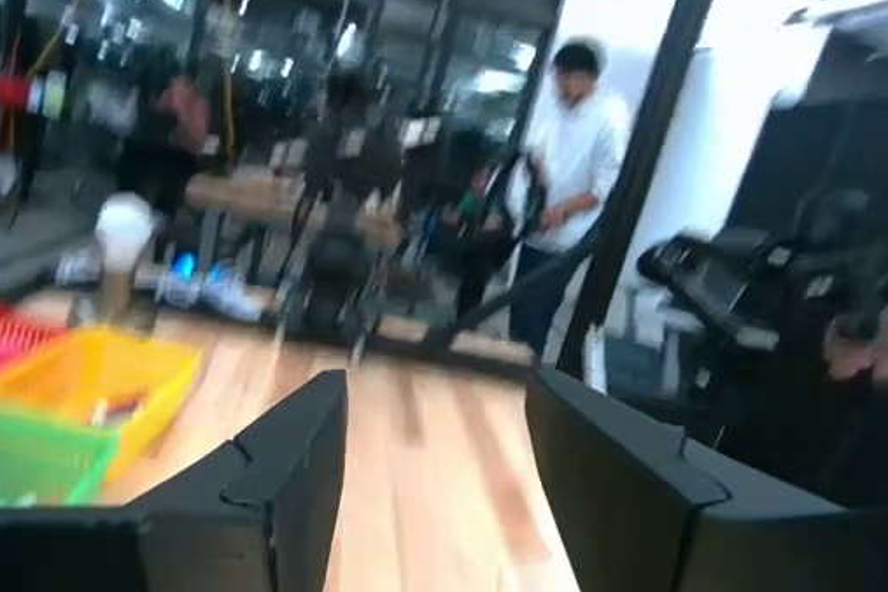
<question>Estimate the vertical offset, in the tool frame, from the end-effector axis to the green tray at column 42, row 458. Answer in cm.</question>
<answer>down by 17.0</answer>
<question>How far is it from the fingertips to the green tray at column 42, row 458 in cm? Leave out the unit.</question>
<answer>36.4</answer>
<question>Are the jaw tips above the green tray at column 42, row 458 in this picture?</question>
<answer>yes</answer>
